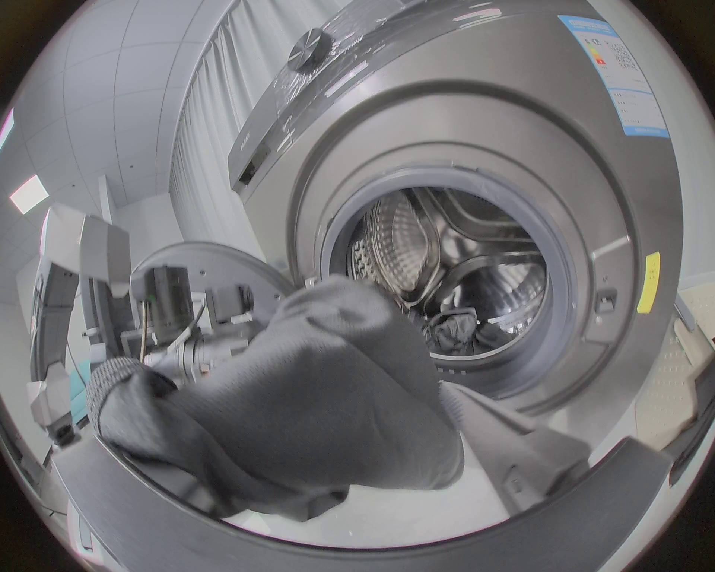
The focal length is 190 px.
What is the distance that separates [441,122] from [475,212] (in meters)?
0.30

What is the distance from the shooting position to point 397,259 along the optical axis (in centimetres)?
54.8

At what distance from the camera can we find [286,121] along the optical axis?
7.35 inches

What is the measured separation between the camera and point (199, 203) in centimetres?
181.3

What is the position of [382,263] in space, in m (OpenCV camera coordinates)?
(0.072, -0.068, 0.572)

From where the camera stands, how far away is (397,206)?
47.9cm

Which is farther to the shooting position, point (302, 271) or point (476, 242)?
point (476, 242)

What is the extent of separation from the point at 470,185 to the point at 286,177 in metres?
0.23

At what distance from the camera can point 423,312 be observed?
0.57 meters

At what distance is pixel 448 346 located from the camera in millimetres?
382

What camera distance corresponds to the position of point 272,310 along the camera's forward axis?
299mm

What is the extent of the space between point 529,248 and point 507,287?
11.6cm

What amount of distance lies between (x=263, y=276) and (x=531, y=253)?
53.2cm

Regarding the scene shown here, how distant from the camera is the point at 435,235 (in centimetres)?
43.5

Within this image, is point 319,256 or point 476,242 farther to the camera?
point 476,242

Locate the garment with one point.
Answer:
[312,388]

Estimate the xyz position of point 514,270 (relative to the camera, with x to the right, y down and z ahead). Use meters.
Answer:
(0.370, -0.038, 0.381)

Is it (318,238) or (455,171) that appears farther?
(318,238)
